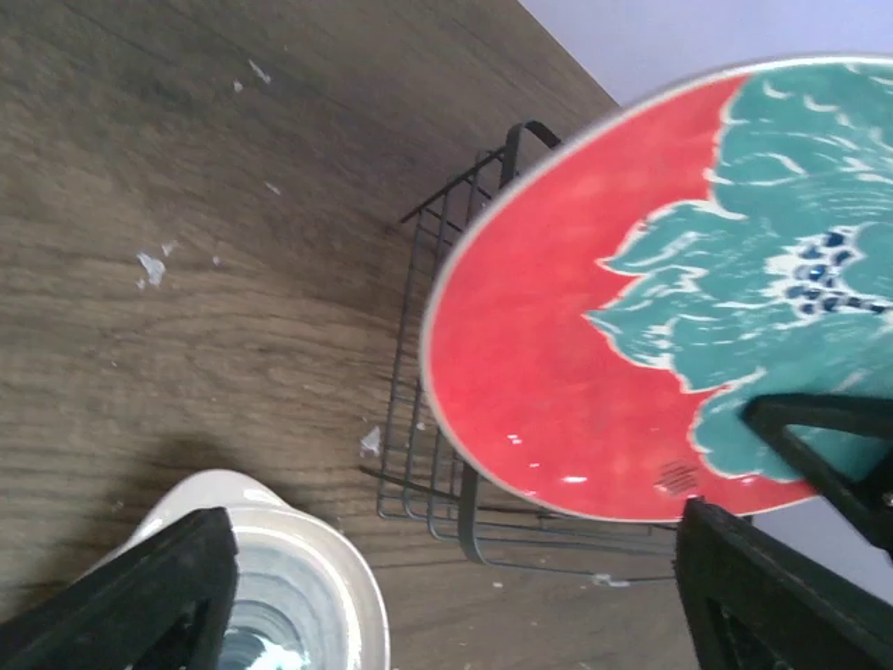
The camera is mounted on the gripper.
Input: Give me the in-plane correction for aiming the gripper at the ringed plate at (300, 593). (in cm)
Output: Left 8cm, then down 18cm
